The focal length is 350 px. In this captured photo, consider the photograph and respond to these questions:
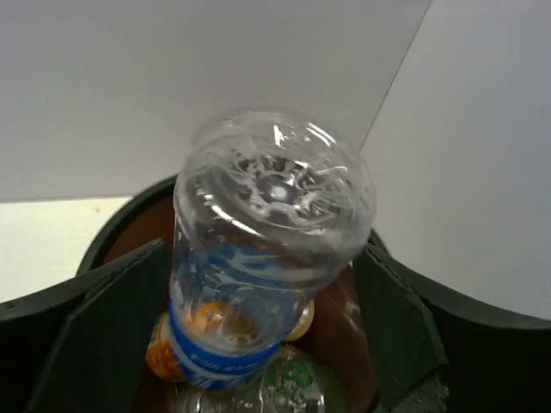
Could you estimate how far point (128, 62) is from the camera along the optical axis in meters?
0.35

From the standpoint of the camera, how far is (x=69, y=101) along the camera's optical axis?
0.37 metres

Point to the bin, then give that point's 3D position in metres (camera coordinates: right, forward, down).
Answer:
[124, 231], at (-0.094, 0.215, 0.016)

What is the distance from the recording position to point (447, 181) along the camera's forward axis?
34.8cm

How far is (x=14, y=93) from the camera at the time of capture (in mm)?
355

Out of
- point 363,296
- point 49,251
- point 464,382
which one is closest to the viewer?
point 464,382

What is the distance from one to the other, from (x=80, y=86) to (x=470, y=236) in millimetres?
421

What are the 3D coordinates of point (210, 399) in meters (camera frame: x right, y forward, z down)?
(-0.039, 0.208, 0.117)

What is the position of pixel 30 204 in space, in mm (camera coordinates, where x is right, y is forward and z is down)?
(-345, 481, -3)

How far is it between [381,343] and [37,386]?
0.09 meters

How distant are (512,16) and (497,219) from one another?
161 millimetres

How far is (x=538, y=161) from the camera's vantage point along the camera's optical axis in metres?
0.26

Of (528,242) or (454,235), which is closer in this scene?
(528,242)

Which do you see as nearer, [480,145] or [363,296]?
[363,296]

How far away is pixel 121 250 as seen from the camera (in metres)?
0.21

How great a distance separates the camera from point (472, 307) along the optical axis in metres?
0.08

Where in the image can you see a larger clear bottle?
(283, 394)

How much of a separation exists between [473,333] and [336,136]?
447mm

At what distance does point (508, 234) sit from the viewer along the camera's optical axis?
0.929ft

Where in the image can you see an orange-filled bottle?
(164, 355)

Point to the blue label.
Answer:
(223, 362)
